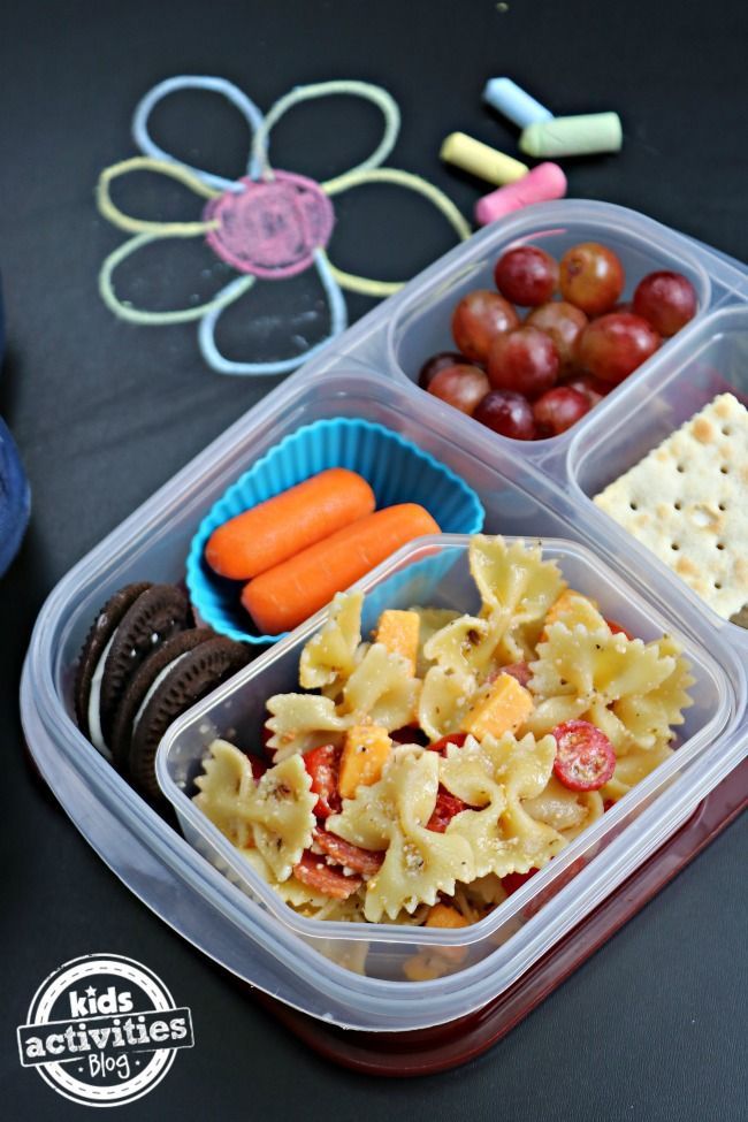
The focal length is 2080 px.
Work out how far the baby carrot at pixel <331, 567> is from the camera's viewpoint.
Around 0.550 meters
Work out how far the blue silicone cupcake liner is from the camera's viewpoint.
Around 0.576 meters
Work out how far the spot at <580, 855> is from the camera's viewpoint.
Around 0.494 meters
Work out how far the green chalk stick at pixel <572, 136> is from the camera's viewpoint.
Around 0.641 meters
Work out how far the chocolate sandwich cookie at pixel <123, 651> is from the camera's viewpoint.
Around 0.522 meters
